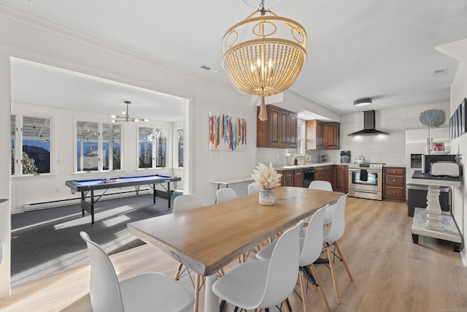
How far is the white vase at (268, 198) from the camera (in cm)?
207.2
